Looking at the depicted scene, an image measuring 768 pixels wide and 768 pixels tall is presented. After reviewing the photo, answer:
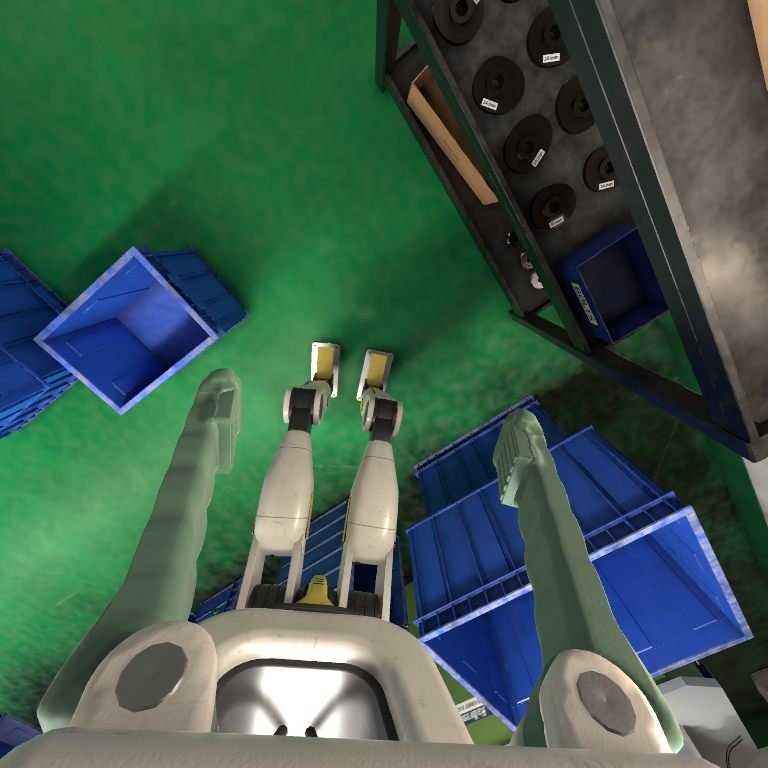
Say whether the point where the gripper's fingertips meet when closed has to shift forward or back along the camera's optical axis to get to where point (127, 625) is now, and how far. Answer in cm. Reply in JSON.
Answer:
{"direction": "back", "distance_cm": 11.2}

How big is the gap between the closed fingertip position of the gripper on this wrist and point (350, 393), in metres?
1.28

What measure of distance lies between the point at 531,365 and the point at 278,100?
1.25 meters

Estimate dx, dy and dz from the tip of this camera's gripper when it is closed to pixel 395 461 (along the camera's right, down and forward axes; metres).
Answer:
(0.056, 0.329, 1.412)

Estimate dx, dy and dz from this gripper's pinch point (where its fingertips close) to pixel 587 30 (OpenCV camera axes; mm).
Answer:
(192, -342, 152)

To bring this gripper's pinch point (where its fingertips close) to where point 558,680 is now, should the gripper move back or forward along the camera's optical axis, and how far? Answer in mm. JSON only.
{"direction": "back", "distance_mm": 111}

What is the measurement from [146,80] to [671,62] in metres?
1.33

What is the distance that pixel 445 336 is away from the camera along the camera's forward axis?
1374 millimetres

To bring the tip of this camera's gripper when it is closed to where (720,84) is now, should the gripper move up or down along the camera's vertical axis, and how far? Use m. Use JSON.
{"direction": "up", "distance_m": 0.314}

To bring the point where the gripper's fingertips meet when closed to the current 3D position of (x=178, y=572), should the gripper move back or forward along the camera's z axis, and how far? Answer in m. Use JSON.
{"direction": "back", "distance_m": 0.100}

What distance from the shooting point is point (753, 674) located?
229.1 centimetres

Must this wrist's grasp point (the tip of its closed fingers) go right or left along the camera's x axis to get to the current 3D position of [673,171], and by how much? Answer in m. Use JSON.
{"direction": "right", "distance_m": 0.315}

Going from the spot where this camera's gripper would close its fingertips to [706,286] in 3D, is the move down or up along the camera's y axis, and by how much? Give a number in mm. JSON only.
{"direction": "up", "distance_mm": 126}

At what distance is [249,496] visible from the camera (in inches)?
64.39

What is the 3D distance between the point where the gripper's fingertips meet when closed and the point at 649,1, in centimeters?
47.0

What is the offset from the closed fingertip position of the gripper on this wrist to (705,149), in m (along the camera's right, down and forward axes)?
(0.343, -0.264, 0.199)

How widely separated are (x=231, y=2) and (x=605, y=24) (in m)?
1.18

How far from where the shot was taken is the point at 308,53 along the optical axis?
103.4 cm

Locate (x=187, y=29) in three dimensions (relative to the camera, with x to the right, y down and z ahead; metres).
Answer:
(-0.554, -0.999, 1.004)

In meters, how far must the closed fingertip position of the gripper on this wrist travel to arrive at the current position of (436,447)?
1.44
